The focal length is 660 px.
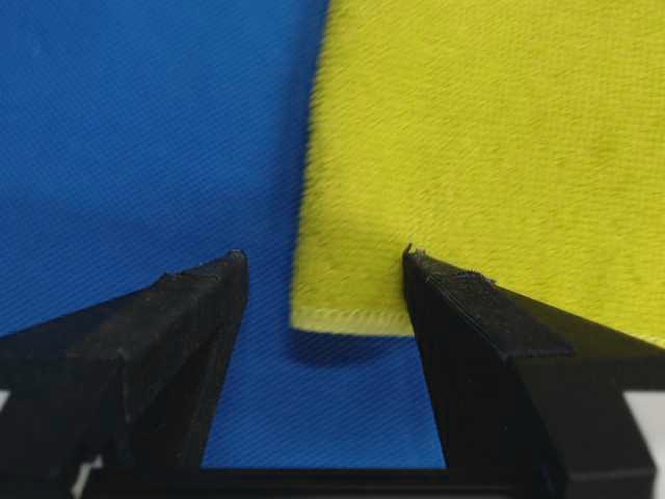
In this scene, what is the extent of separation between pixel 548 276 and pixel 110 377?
11.2 centimetres

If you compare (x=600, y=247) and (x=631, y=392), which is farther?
(x=600, y=247)

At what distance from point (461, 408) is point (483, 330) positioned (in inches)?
0.95

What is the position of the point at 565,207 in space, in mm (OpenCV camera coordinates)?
(61, -9, 163)

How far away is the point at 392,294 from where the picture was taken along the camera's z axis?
0.162m

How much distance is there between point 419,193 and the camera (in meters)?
0.163

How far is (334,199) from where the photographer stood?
0.163 m

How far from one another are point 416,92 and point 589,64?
0.149 ft

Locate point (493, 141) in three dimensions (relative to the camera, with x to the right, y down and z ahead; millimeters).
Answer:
(43, -26, 166)

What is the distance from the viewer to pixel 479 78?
0.168m

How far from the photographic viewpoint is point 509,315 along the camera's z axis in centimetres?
11.1

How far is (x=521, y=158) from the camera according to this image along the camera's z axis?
16.5 cm

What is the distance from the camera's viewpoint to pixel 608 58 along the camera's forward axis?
16.9 cm

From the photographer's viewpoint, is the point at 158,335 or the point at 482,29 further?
the point at 482,29

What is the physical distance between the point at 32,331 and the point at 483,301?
76 mm

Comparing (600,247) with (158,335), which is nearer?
(158,335)

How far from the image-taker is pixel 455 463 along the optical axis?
12.4cm

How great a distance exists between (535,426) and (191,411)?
0.068 m

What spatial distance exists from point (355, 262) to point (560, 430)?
0.273ft

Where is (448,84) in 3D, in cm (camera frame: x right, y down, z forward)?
(3.2, -4.1, 16.7)

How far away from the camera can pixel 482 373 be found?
0.105 m
